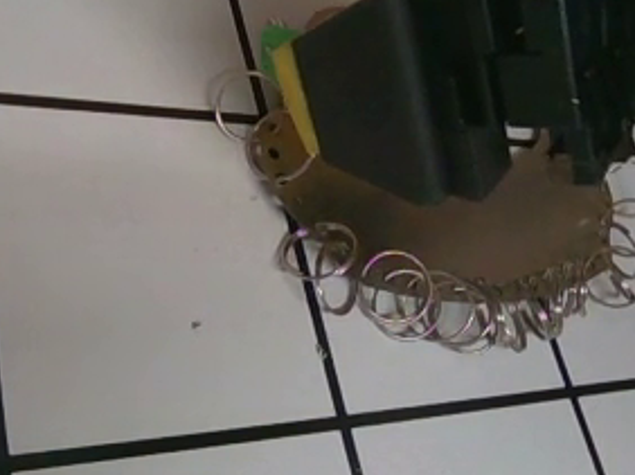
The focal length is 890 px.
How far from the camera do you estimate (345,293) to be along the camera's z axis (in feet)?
0.92

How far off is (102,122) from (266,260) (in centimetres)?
6.4

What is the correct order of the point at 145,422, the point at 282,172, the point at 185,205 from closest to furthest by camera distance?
the point at 145,422, the point at 185,205, the point at 282,172

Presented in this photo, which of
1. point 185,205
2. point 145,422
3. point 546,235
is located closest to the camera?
point 145,422

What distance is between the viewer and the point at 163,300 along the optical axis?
0.24 metres

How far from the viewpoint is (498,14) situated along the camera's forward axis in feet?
0.68

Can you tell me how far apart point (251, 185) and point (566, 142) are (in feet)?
0.33

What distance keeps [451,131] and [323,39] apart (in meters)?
0.04

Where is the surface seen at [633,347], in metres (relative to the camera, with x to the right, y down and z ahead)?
(0.118, 0.041, 0.350)

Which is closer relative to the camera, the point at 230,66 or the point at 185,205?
the point at 185,205

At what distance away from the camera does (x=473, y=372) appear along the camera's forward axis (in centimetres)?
29.8

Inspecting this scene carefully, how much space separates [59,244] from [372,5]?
102 millimetres

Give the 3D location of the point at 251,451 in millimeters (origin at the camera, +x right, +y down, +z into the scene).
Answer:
(-18, 57, 239)

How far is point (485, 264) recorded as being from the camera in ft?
1.01

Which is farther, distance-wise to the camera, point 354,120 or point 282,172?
point 282,172

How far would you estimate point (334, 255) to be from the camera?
0.933 ft

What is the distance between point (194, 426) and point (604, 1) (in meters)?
0.14

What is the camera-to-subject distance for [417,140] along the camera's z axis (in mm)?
225

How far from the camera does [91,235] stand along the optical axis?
9.41 inches

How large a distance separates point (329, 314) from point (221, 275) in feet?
0.12

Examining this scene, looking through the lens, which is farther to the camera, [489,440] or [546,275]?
[546,275]

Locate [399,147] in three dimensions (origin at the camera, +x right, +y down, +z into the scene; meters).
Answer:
(0.020, -0.023, 0.230)

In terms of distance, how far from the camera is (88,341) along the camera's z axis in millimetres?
226
